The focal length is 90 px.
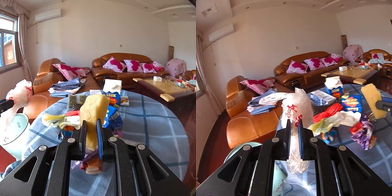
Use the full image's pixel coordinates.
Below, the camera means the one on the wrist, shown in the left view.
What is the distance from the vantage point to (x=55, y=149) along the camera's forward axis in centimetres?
6.7

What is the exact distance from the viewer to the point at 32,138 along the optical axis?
216 millimetres

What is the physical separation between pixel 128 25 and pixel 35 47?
2982mm

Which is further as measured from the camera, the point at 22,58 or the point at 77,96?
the point at 22,58

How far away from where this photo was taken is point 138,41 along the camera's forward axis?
99.06 inches

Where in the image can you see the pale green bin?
[12,135]

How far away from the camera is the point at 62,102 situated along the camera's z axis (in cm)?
42.6

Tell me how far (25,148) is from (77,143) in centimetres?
23.8

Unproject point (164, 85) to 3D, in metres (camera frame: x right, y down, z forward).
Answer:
(1.042, -0.201, 1.160)

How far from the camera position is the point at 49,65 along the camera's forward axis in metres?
1.381

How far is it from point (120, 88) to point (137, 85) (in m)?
1.134

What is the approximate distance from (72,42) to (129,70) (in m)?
1.733

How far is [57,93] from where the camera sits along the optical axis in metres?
0.984

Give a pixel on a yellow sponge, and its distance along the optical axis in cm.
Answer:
(94, 108), 12.2 cm

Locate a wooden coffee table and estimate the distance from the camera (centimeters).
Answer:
[163,86], 112.0 centimeters

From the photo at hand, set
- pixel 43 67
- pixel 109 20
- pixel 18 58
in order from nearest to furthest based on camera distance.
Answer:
1. pixel 43 67
2. pixel 18 58
3. pixel 109 20

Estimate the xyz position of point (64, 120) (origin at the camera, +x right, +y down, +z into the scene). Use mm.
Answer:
(-94, 64, 244)

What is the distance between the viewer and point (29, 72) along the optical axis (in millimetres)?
2033

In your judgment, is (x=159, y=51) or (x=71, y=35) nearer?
(x=71, y=35)

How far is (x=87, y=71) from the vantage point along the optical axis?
215.0 cm
